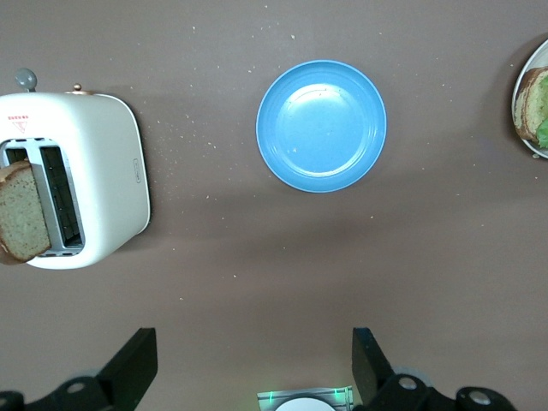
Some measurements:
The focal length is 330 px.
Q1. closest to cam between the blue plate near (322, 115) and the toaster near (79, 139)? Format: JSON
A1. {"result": "toaster"}

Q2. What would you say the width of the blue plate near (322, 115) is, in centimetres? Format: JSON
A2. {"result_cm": 19.8}

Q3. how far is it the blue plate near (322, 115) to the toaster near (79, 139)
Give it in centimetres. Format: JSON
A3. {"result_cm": 33.6}

